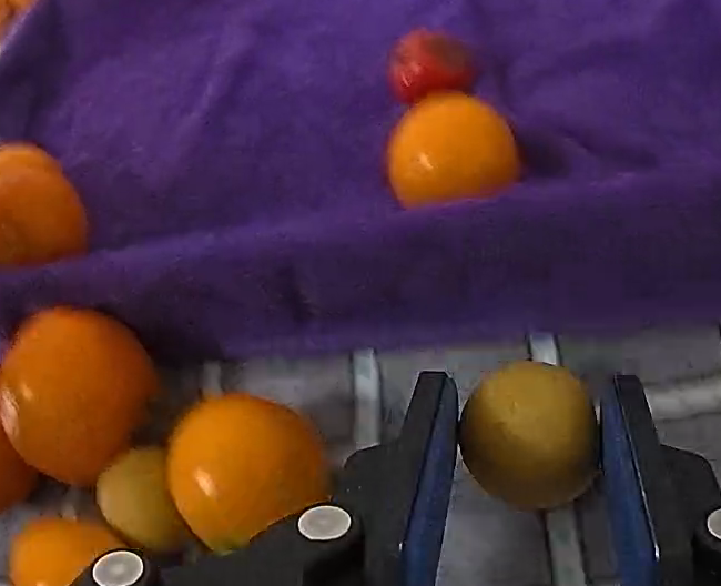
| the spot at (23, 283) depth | 6.7 inches |
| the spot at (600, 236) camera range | 5.0 inches |
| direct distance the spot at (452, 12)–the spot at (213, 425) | 6.4 inches |
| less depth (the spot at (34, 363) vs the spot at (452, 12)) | The spot at (34, 363) |
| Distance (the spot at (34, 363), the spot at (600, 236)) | 5.2 inches |
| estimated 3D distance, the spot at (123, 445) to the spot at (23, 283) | 2.1 inches |
